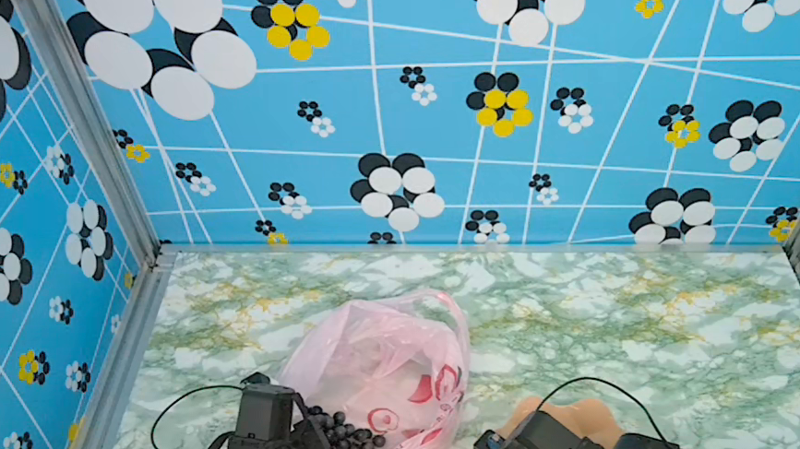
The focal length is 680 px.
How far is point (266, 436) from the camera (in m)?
0.726
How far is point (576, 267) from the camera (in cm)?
120.2
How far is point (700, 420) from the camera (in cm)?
100.6
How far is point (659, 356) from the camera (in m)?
1.079
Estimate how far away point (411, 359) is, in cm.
105.7
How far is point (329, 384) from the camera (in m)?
1.038
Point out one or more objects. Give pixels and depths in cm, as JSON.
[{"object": "black fake grapes", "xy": [343, 437], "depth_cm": 95.1}, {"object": "pink plastic bag", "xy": [396, 365], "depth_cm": 105.1}]
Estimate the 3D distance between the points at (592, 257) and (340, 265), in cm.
45.0
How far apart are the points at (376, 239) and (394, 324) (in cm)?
31.8
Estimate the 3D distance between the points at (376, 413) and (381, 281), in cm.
27.2
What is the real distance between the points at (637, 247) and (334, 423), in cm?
66.6
